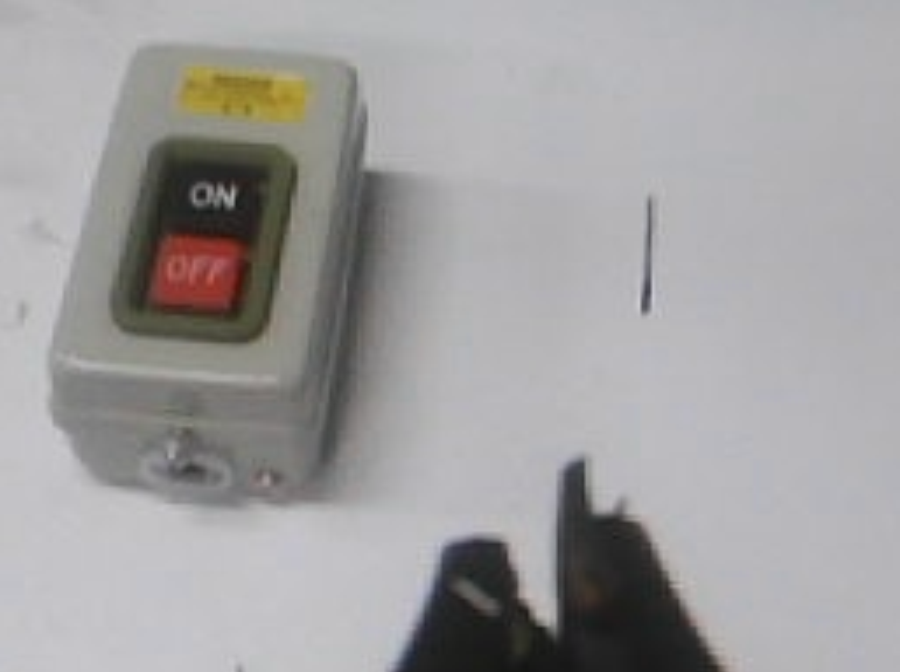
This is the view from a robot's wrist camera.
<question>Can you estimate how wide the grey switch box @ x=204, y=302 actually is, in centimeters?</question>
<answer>approx. 6.0 cm</answer>
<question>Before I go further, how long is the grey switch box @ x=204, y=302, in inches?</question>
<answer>approx. 4.1 in</answer>
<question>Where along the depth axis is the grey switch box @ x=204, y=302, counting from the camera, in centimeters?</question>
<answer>approx. 36.3 cm</answer>
